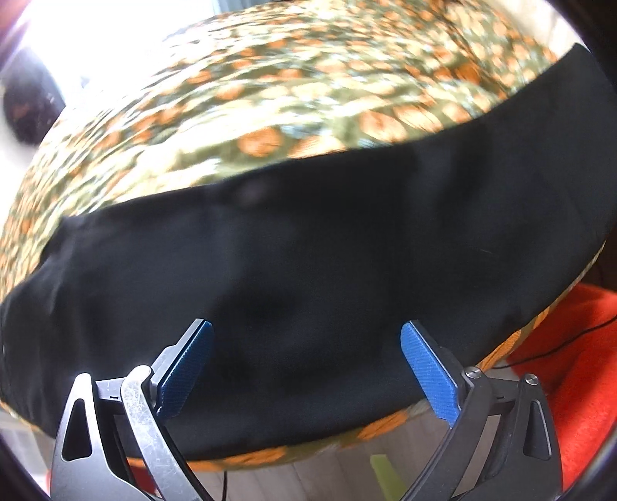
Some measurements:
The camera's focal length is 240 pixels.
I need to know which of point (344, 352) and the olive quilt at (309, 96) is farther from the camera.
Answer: The olive quilt at (309, 96).
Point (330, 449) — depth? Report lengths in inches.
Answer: 4.6 inches.
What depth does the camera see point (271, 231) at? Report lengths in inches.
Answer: 6.1 inches.
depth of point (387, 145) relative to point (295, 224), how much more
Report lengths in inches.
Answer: 0.9 inches.
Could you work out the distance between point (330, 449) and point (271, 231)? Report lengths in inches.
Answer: 6.0 inches.
